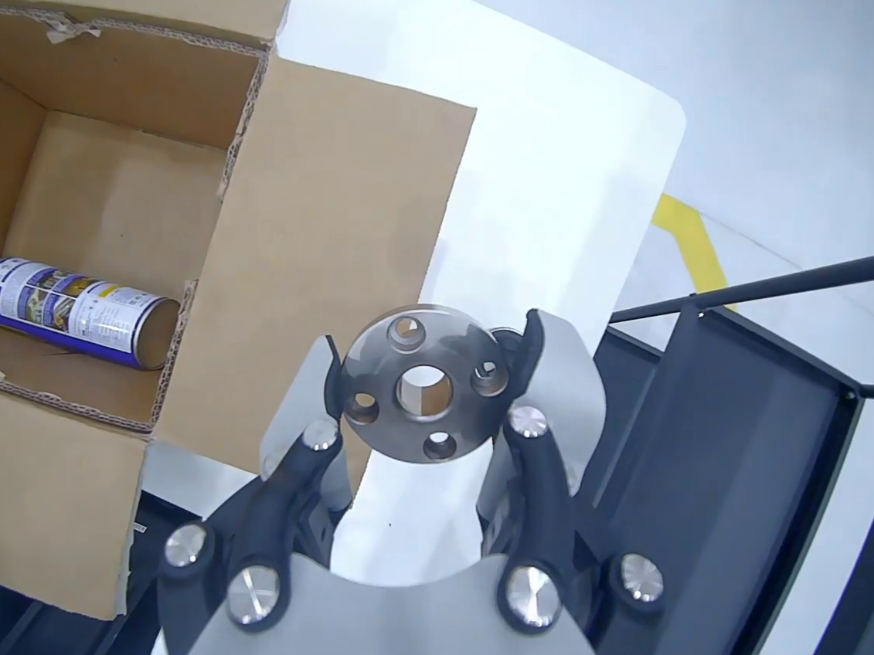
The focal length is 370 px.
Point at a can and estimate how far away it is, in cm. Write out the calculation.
Position in the image: (103, 320)
Opposite edges: (57, 345), (76, 274)
Span in pixels = sqrt((76 - 57)^2 + (345 - 274)^2) = 73 px
True span: about 6.2 cm
Distance = focal length * true span / span in pixels = 370 * 6.2 / 73 = 31.4 cm
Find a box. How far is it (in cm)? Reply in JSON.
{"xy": [117, 121], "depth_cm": 34.3}
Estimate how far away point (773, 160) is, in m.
1.012
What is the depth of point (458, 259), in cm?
36.9
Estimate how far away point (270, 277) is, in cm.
20.1
